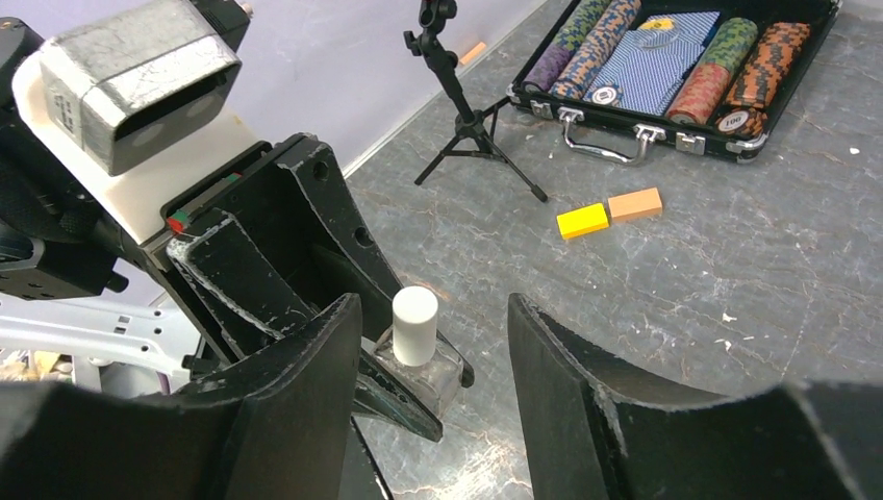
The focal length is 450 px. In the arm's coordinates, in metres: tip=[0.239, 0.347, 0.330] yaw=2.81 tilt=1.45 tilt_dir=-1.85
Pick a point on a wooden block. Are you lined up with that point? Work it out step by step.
Wooden block: at (633, 205)
Spot straight below the gripper: (436, 304)
Gap right in the picture ≈ 0.092 m
Gap up in the picture ≈ 0.223 m
Picture right, in the arm's axes = (cos(yaw), sin(yaw)) = (cos(2.81), sin(2.81)) = (-0.946, 0.326)
Picture up, in the arm's axes = (-sin(yaw), cos(yaw)) = (-0.326, -0.946)
Move = gap right × picture right + gap up × picture up = 0.092 × (-0.946, 0.326) + 0.223 × (-0.326, -0.946) = (-0.160, -0.181) m
Goal = tip + move = (0.239, 0.347) + (-0.160, -0.181) = (0.079, 0.166) m
Distance to move = √((-0.160)² + (-0.181)²) = 0.242 m
Lined up (within 0.02 m)? 0.242 ≥ 0.02, so no
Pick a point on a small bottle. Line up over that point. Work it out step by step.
Small bottle: at (418, 358)
Spot straight below the gripper: (436, 304)
Gap right in the picture ≈ -0.019 m
Gap up in the picture ≈ -0.009 m
Picture right, in the arm's axes = (cos(yaw), sin(yaw)) = (cos(2.81), sin(2.81)) = (-0.946, 0.326)
Picture up, in the arm's axes = (-sin(yaw), cos(yaw)) = (-0.326, -0.946)
Move = gap right × picture right + gap up × picture up = -0.019 × (-0.946, 0.326) + (-0.009) × (-0.326, -0.946) = (0.021, 0.002) m
Goal = tip + move = (0.239, 0.347) + (0.021, 0.002) = (0.260, 0.349) m
Distance to move = √(0.021² + 0.002²) = 0.021 m
Lined up already (within 0.02 m)? 0.021 ≥ 0.02, so no
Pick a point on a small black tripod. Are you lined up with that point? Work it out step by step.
Small black tripod: at (439, 63)
Spot straight below the gripper: (436, 304)
Gap right in the picture ≈ -0.061 m
Gap up in the picture ≈ 0.344 m
Picture right, in the arm's axes = (cos(yaw), sin(yaw)) = (cos(2.81), sin(2.81)) = (-0.946, 0.326)
Picture up, in the arm's axes = (-sin(yaw), cos(yaw)) = (-0.326, -0.946)
Move = gap right × picture right + gap up × picture up = -0.061 × (-0.946, 0.326) + 0.344 × (-0.326, -0.946) = (-0.054, -0.345) m
Goal = tip + move = (0.239, 0.347) + (-0.054, -0.345) = (0.185, 0.002) m
Distance to move = √((-0.054)² + (-0.345)²) = 0.349 m
Lined up (within 0.02 m)? 0.349 ≥ 0.02, so no
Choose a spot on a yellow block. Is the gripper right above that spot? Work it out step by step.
Yellow block: at (583, 221)
Spot straight below the gripper: (436, 304)
Gap right in the picture ≈ 0.041 m
Gap up in the picture ≈ 0.219 m
Picture right, in the arm's axes = (cos(yaw), sin(yaw)) = (cos(2.81), sin(2.81)) = (-0.946, 0.326)
Picture up, in the arm's axes = (-sin(yaw), cos(yaw)) = (-0.326, -0.946)
Move = gap right × picture right + gap up × picture up = 0.041 × (-0.946, 0.326) + 0.219 × (-0.326, -0.946) = (-0.110, -0.194) m
Goal = tip + move = (0.239, 0.347) + (-0.110, -0.194) = (0.129, 0.153) m
Distance to move = √((-0.110)² + (-0.194)²) = 0.223 m
Lined up (within 0.02 m)? 0.223 ≥ 0.02, so no
